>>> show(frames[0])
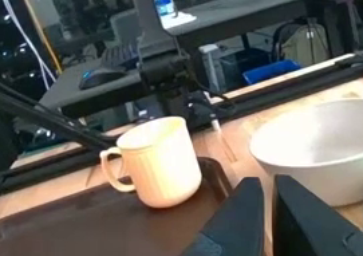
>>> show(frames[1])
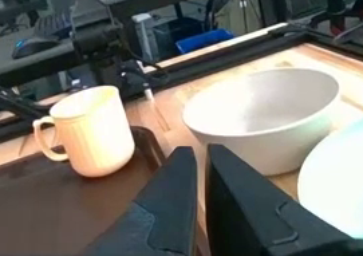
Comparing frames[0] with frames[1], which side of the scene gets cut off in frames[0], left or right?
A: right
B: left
A: right
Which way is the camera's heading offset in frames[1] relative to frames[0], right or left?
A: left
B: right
B: right
